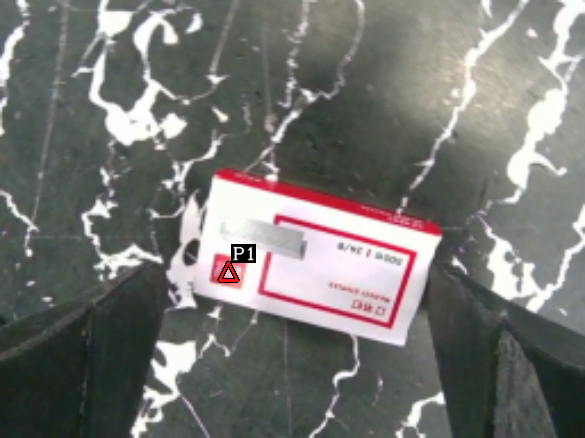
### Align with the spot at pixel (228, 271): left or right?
left

